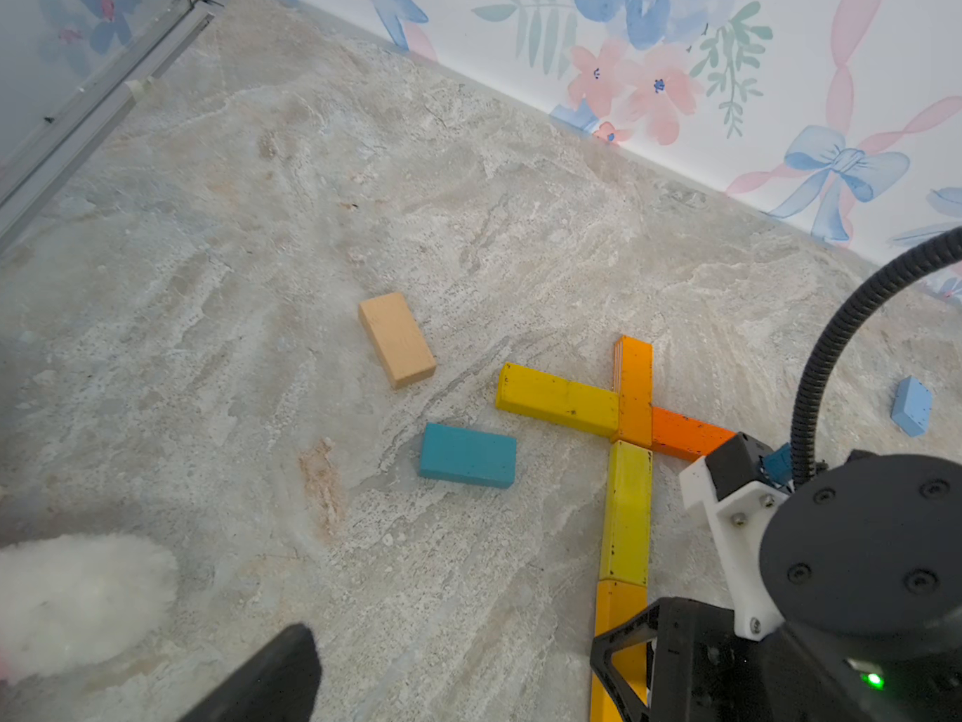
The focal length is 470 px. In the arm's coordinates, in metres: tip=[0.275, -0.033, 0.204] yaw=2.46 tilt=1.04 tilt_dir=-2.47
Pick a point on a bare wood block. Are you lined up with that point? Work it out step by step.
Bare wood block: pixel (396, 338)
Where the gripper would land if lowered straight down: (419, 659)
Error right in the picture ≈ -0.040 m
Error up in the picture ≈ 0.170 m
Picture right, in the arm's axes = (cos(yaw), sin(yaw)) = (cos(2.46), sin(2.46)) = (-0.777, 0.630)
Picture up, in the arm's axes = (-sin(yaw), cos(yaw)) = (-0.630, -0.777)
Move = error right × picture right + error up × picture up = -0.040 × (-0.777, 0.630) + 0.170 × (-0.630, -0.777) = (-0.076, -0.157) m
Target = tip + move = (0.275, -0.033) + (-0.076, -0.157) = (0.199, -0.190) m
Distance to move = √((-0.076)² + (-0.157)²) = 0.174 m
Lined up (within 0.02 m)? 0.174 ≥ 0.02, so no
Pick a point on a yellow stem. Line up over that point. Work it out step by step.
Yellow stem: pixel (630, 513)
Where the gripper would land if lowered straight down: (419, 659)
Error right in the picture ≈ 0.126 m
Error up in the picture ≈ 0.079 m
Picture right, in the arm's axes = (cos(yaw), sin(yaw)) = (cos(2.46), sin(2.46)) = (-0.777, 0.630)
Picture up, in the arm's axes = (-sin(yaw), cos(yaw)) = (-0.630, -0.777)
Move = error right × picture right + error up × picture up = 0.126 × (-0.777, 0.630) + 0.079 × (-0.630, -0.777) = (-0.148, 0.018) m
Target = tip + move = (0.275, -0.033) + (-0.148, 0.018) = (0.127, -0.015) m
Distance to move = √((-0.148)² + 0.018²) = 0.149 m
Lined up before moving (within 0.02 m)? 0.149 ≥ 0.02, so no
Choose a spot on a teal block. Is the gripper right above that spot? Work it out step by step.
Teal block: pixel (466, 457)
Where the gripper would land if lowered straight down: (419, 659)
Error right in the picture ≈ 0.013 m
Error up in the picture ≈ 0.101 m
Picture right, in the arm's axes = (cos(yaw), sin(yaw)) = (cos(2.46), sin(2.46)) = (-0.777, 0.630)
Picture up, in the arm's axes = (-sin(yaw), cos(yaw)) = (-0.630, -0.777)
Move = error right × picture right + error up × picture up = 0.013 × (-0.777, 0.630) + 0.101 × (-0.630, -0.777) = (-0.074, -0.070) m
Target = tip + move = (0.275, -0.033) + (-0.074, -0.070) = (0.201, -0.103) m
Distance to move = √((-0.074)² + (-0.070)²) = 0.102 m
Lined up (within 0.02 m)? 0.102 ≥ 0.02, so no
